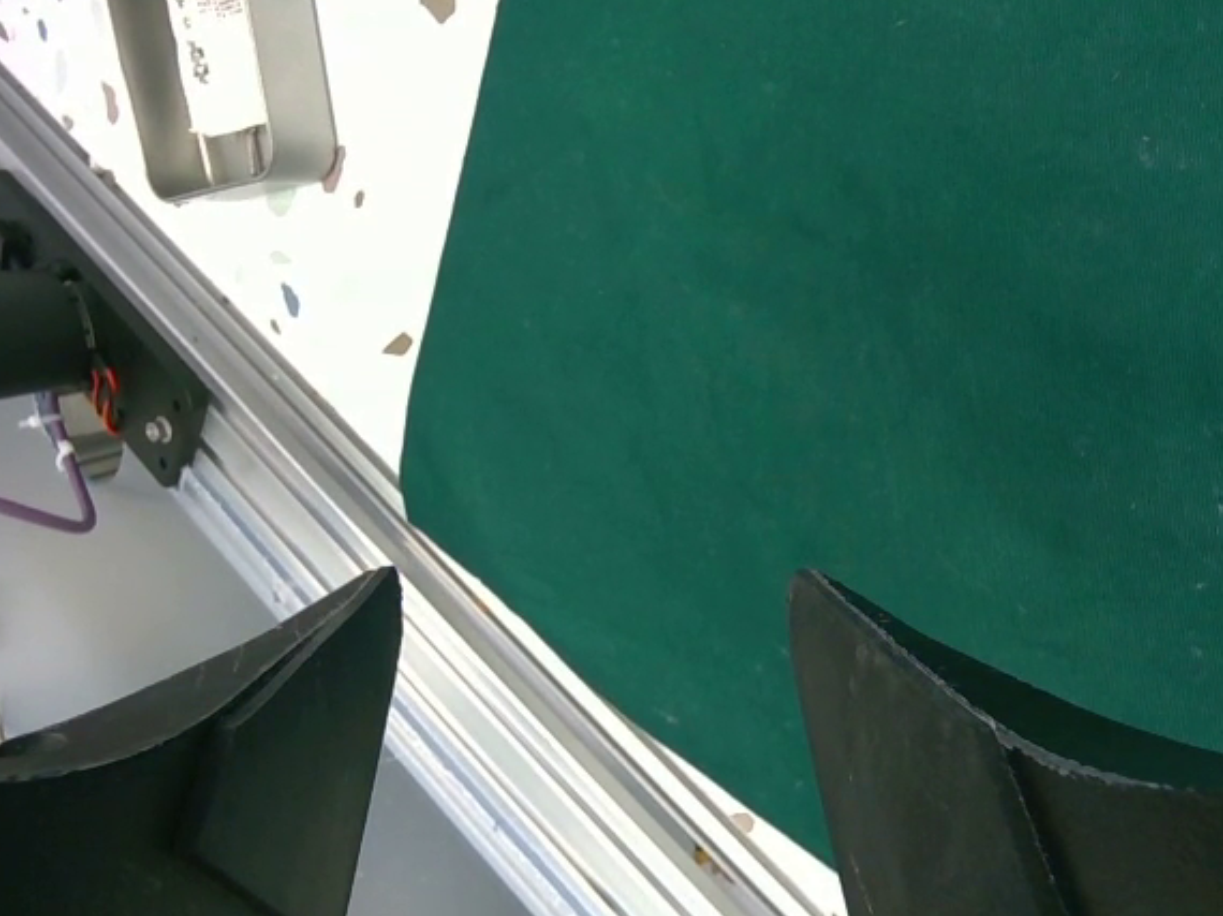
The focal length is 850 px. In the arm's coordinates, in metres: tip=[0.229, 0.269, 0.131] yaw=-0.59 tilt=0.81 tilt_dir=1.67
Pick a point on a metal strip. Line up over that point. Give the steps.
Metal strip: at (599, 805)
Where the gripper would land: (823, 453)
Error right in the picture ≈ -0.084 m
Error up in the picture ≈ -0.160 m
Picture right, in the arm's axes = (cos(yaw), sin(yaw)) = (cos(-0.59), sin(-0.59)) = (0.831, -0.556)
Picture up, in the arm's axes = (-sin(yaw), cos(yaw)) = (0.556, 0.831)
Move = error right × picture right + error up × picture up = -0.084 × (0.831, -0.556) + (-0.160) × (0.556, 0.831) = (-0.159, -0.086) m
New position = tip + move = (0.229, 0.269) + (-0.159, -0.086) = (0.070, 0.183) m
Length of the move = √((-0.159)² + (-0.086)²) = 0.181 m
Lined up before the move (within 0.02 m)? 0.181 ≥ 0.02, so no
